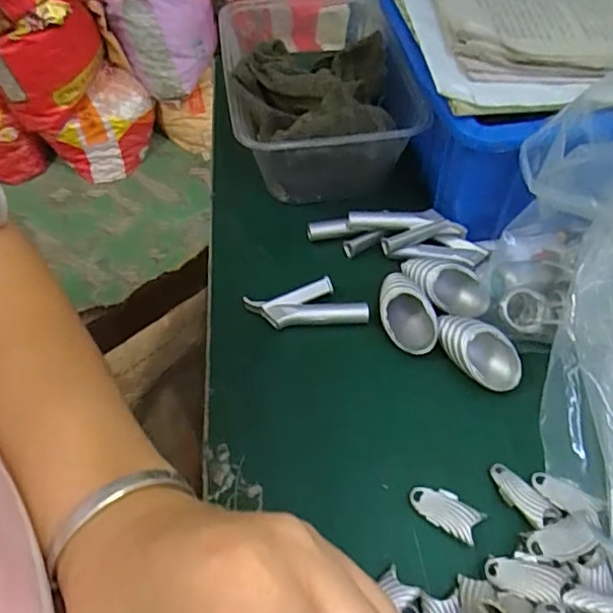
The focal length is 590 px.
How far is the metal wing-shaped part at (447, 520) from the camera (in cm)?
24.9
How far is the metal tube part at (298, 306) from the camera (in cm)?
31.1
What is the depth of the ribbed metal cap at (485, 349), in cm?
28.3
